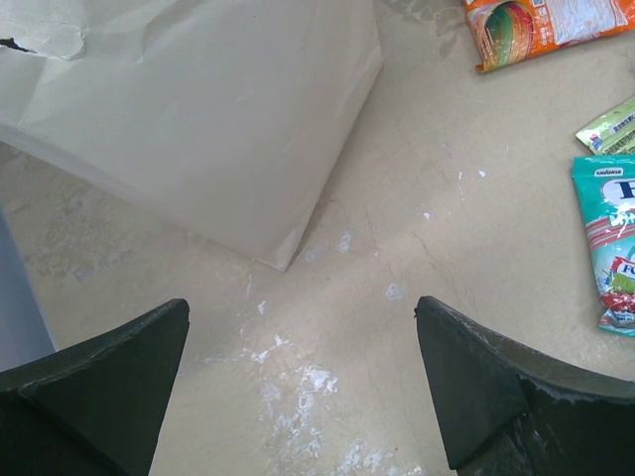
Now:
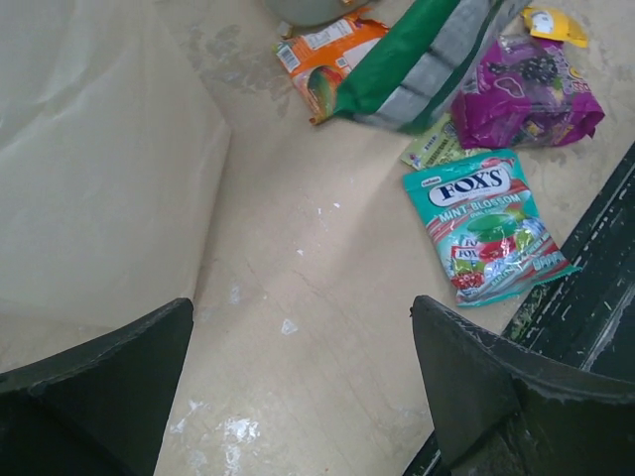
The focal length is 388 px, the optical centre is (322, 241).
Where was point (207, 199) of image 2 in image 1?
[342, 134]
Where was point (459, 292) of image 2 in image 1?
[609, 312]
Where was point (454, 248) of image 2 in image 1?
[619, 260]
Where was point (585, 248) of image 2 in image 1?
out of view
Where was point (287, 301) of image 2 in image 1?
[398, 265]
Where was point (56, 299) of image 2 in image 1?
[183, 205]
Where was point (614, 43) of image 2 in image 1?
out of view
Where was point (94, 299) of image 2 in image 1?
[217, 214]
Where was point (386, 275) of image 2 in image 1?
[519, 267]
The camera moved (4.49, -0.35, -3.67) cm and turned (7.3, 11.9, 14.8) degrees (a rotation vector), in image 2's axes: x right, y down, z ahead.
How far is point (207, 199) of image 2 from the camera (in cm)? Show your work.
In image 1: (342, 134)
Lens distortion: small
Corrected for the turn = (342, 134) rotated by (-7.3, -11.9, -14.8) degrees = (241, 193)
Shift in x = 241 - 207 = 34 px
Pixels from centre = 241 - 322 = -81 px
Depth = (focal length * move right - pixels from centre * move ahead) / shift = (388 * 4.49 - (-81) * (-3.67)) / 34 = (1742.12 - 297.27) / 34 = 1444.85 / 34 = 42.5 cm
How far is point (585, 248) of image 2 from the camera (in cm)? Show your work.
In image 1: out of view, so can't triangulate
Estimated depth: about 44.1 cm
